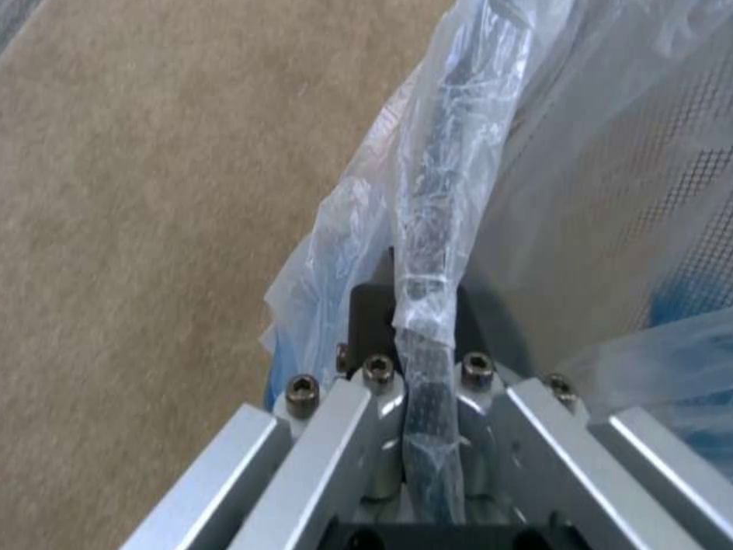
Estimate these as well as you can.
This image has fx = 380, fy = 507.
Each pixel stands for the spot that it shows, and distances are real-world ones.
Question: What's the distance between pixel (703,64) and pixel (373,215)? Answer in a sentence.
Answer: I get 14.6 cm.

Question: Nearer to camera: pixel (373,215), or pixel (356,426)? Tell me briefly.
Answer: Pixel (356,426), it seems.

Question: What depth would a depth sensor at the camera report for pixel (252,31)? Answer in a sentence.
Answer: It's 47.6 cm away.

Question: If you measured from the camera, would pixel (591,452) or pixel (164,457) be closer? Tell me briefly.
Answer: Looks like pixel (591,452).

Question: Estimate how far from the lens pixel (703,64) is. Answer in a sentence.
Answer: Its depth is about 15.8 cm.

